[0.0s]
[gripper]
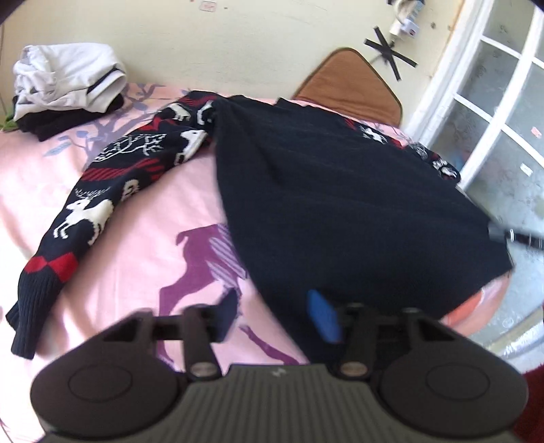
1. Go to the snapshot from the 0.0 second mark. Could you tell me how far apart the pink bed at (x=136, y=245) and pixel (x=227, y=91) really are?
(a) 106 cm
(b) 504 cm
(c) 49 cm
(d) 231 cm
c
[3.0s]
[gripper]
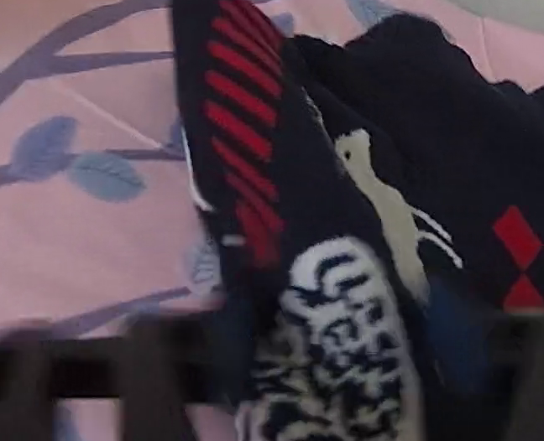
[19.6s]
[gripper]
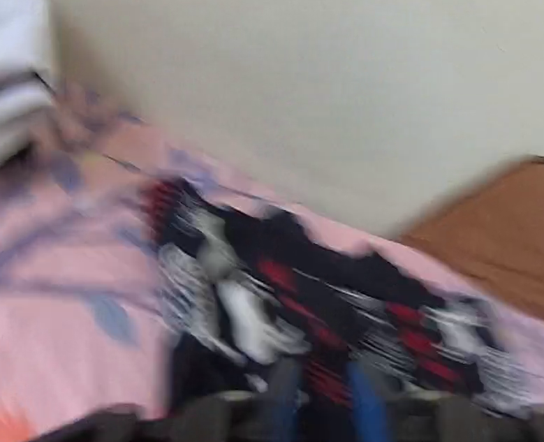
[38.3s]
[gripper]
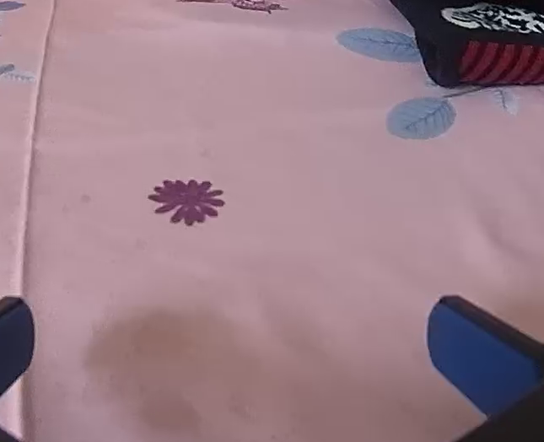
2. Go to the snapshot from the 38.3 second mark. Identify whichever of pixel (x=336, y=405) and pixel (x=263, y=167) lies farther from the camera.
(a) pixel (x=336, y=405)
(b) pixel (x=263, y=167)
b
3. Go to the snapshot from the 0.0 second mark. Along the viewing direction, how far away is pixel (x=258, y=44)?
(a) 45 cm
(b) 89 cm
a
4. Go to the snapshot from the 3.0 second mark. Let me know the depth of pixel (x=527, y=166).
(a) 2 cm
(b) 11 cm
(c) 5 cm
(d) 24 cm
d
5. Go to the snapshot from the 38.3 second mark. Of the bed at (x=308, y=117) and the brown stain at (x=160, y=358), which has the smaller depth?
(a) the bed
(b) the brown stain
b
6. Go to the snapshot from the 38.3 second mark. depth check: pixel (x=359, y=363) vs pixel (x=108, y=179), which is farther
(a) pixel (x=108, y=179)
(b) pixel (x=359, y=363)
a
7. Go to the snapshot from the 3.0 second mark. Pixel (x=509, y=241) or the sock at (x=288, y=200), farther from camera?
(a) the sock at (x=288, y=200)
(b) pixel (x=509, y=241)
b
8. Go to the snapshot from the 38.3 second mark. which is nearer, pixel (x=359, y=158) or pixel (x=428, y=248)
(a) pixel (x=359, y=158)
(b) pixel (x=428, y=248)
b
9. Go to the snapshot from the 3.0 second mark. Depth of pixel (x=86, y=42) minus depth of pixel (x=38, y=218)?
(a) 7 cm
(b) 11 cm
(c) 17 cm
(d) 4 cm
d
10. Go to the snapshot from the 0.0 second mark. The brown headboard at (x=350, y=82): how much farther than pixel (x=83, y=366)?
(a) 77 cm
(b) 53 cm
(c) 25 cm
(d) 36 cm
b
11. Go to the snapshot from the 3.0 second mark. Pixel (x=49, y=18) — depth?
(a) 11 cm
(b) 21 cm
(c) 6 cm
b
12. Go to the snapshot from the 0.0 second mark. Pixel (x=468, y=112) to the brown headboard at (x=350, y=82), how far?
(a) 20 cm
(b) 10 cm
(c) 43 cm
c
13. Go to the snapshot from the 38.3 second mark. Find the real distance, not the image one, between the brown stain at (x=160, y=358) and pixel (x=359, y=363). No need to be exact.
6 cm
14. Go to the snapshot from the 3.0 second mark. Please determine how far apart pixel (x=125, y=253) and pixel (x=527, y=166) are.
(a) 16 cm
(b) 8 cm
a
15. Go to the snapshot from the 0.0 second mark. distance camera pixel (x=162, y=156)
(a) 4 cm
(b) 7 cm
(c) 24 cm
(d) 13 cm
c
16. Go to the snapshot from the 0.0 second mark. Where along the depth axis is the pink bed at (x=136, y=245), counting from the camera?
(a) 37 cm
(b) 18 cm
b
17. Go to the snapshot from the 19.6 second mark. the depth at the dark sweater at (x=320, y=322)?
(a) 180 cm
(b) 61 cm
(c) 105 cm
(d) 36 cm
d
